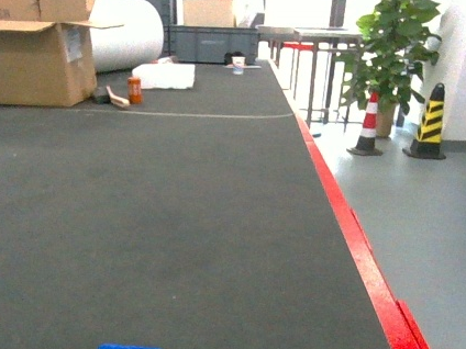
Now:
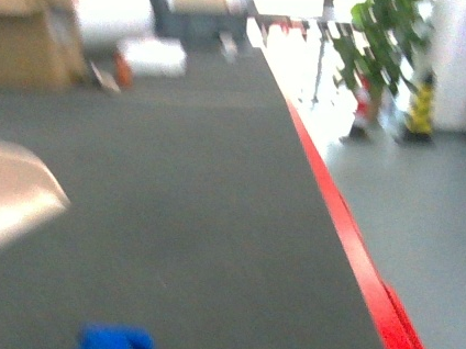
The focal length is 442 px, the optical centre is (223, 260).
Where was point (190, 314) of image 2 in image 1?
[202, 328]
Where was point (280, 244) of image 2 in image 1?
[291, 257]
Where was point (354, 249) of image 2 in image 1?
[365, 262]
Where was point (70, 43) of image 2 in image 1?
[82, 59]
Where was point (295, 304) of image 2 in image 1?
[306, 318]
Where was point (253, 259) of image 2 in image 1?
[264, 273]
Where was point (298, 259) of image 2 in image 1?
[309, 273]
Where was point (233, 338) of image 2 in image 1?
out of view
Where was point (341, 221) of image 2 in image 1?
[351, 234]
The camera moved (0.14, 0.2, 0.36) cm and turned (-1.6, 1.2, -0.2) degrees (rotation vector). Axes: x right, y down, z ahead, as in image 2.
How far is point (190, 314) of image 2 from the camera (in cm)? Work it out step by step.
Same point in image 1: (202, 328)
Lens distortion: small
With the camera's turn undone = (202, 328) rotated by (1.6, -1.2, 0.2) degrees = (193, 315)
Parallax in x = 193 − 190 = 3 px, too small to triangulate
Depth ≈ 42.8 cm
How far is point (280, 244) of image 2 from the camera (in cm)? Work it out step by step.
Same point in image 1: (291, 257)
Lens distortion: small
With the camera's turn undone = (291, 257) rotated by (1.6, -1.2, 0.2) degrees = (282, 245)
Parallax in x = 282 − 280 = 2 px, too small to triangulate
Depth ≈ 56.2 cm
